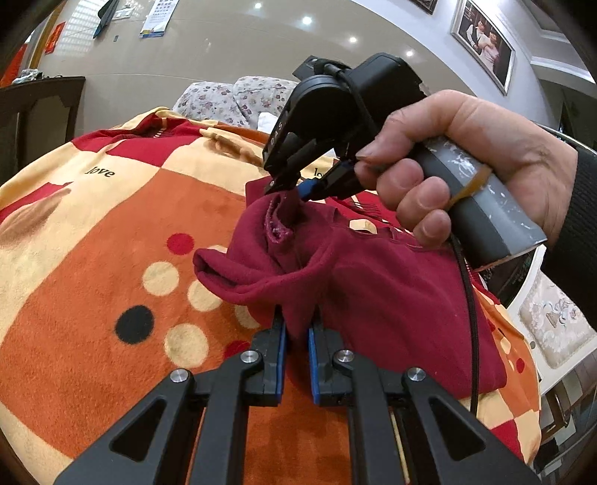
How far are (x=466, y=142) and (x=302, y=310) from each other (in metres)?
0.114

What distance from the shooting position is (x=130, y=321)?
0.125 m

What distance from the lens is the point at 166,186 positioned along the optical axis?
252 millimetres

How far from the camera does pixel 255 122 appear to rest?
2.747 feet

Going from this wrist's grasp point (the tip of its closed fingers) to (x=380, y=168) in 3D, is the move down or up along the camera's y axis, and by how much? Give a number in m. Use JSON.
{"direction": "up", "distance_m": 0.078}

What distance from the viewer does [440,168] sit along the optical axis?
0.093m

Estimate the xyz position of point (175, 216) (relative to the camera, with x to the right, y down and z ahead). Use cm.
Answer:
(-13.4, -3.9, 22.8)

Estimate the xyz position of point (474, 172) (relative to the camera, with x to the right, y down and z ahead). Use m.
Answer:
(0.084, -0.037, 0.080)

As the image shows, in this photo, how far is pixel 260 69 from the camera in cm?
95.5

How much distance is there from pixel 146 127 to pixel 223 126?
0.645 ft

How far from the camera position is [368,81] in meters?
0.094

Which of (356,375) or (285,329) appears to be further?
(285,329)

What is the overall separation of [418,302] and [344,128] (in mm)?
214

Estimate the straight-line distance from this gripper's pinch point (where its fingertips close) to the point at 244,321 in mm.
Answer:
62

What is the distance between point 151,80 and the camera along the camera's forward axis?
852mm

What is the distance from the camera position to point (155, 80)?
0.859 m

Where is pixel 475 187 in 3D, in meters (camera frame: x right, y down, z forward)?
(0.084, -0.030, 0.081)

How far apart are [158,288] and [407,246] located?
333mm

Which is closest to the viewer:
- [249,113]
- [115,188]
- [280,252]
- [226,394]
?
[226,394]

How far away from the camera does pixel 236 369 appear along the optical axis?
2.74 inches

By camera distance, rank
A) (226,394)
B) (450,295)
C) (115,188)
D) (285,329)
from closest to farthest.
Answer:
(226,394), (285,329), (115,188), (450,295)

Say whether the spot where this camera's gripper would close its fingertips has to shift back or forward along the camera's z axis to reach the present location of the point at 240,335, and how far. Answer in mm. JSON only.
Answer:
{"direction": "forward", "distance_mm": 29}

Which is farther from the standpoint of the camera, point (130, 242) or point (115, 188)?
point (115, 188)

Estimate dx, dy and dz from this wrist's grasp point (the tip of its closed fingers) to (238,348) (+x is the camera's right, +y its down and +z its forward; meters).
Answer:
(-0.041, 0.035, 0.020)

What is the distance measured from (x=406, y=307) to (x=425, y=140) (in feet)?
0.626

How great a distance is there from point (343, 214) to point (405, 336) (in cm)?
20.2

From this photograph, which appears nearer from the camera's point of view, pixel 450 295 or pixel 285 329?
pixel 285 329
